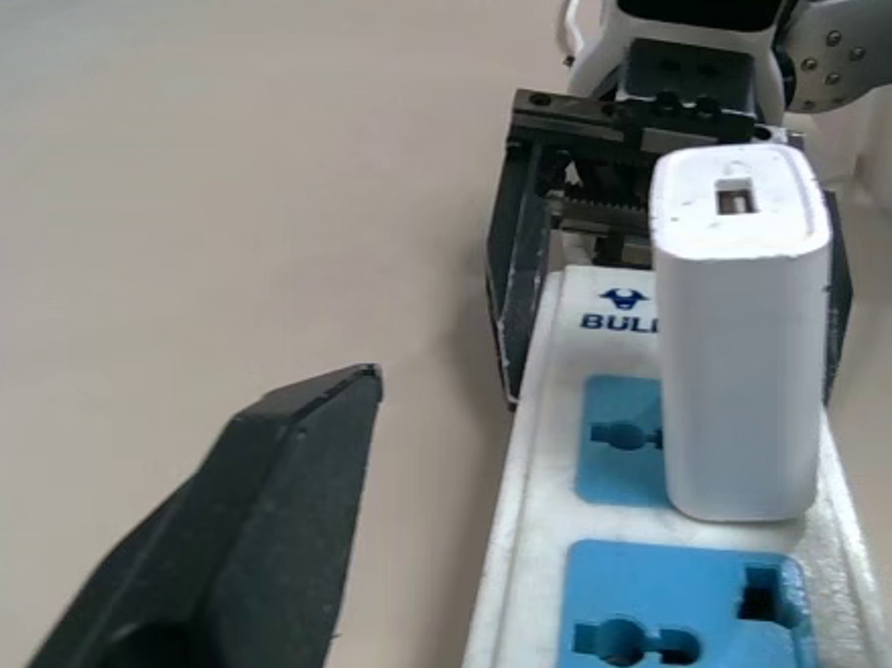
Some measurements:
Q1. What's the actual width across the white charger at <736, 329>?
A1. 2.1 cm

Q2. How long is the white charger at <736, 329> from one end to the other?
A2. 5.6 cm

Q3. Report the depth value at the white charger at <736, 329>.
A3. 10.2 cm

